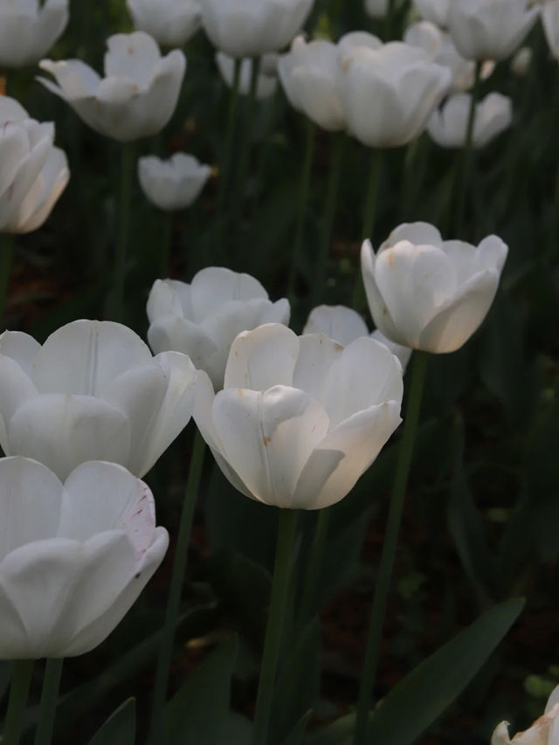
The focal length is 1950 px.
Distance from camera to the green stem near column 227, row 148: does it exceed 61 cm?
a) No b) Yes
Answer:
b)
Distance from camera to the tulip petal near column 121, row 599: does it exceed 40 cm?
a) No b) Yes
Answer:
b)
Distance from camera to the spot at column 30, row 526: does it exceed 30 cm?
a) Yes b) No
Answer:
a)
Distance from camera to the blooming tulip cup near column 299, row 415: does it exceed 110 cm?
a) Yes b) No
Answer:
b)
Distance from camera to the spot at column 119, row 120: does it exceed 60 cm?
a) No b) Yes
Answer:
b)
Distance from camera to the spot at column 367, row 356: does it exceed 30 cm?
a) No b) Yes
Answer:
b)
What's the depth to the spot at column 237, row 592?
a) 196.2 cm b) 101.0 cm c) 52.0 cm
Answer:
b)
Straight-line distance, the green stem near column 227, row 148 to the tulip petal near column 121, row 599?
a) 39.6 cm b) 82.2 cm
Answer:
b)
